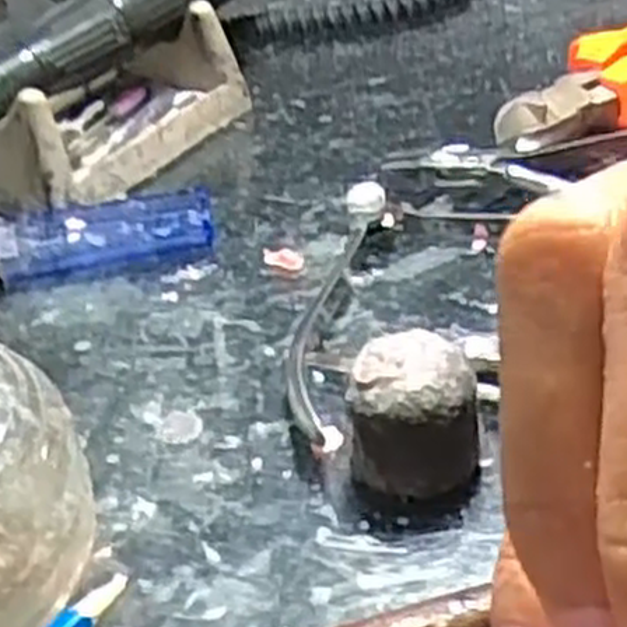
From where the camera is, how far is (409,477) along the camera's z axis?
9.97 inches

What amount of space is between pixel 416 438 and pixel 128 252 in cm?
13.5

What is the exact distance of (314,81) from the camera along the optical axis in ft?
1.445

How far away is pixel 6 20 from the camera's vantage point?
0.533 metres

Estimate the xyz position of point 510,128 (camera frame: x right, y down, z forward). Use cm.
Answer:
(6.6, -6.2, 36.2)

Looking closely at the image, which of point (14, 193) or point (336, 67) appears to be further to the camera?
point (336, 67)

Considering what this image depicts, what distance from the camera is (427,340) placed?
0.830ft

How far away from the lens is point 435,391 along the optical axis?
0.801ft

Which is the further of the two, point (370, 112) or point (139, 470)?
point (370, 112)

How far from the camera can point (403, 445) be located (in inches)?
9.72

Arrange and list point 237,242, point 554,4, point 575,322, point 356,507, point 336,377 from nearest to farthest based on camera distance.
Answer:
1. point 575,322
2. point 356,507
3. point 336,377
4. point 237,242
5. point 554,4

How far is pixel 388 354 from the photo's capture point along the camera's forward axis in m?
0.251

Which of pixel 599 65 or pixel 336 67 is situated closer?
pixel 599 65

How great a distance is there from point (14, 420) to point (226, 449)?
0.211ft

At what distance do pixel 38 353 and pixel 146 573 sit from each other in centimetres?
9.2

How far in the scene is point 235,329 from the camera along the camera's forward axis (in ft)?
1.039

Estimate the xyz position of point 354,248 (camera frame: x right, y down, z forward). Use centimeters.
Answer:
(1.3, -2.0, 33.3)

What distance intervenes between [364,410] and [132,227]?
0.423 ft

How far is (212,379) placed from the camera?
0.991ft

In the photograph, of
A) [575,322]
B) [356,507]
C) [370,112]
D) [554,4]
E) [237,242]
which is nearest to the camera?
[575,322]

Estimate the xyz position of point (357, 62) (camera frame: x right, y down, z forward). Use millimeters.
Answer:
(18, -103, 450)

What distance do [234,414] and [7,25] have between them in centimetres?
31.7

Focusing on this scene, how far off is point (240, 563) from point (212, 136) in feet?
0.663
